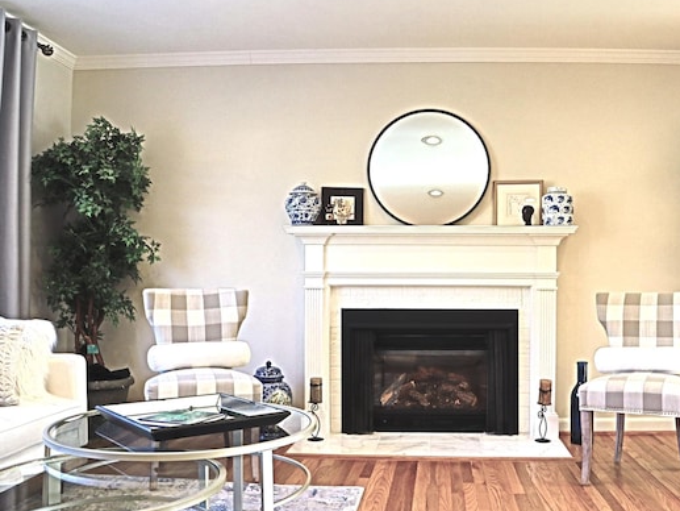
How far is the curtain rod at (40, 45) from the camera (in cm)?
434.0
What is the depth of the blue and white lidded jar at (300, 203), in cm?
448.0
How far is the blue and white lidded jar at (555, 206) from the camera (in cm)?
442.2
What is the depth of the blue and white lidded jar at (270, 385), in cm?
434.8
